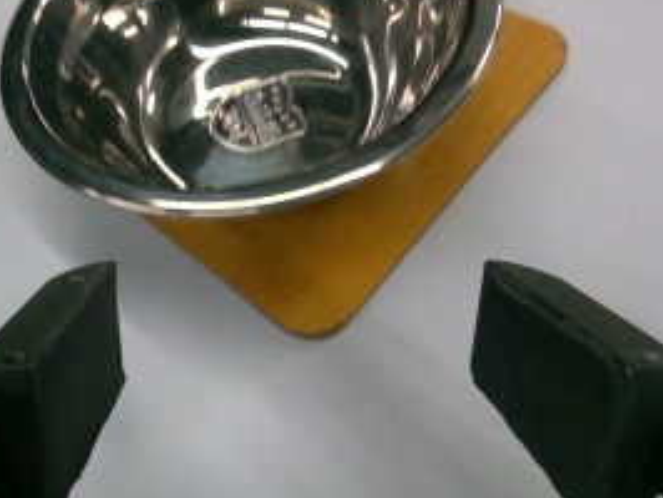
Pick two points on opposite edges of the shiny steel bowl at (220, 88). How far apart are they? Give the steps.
Actual size ≈ 12.1 cm
Opposite edges: (3, 90), (469, 90)
Apparent size = 469 − 3 = 466 px
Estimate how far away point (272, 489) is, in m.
0.139
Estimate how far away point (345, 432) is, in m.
0.142
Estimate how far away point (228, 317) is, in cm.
16.2
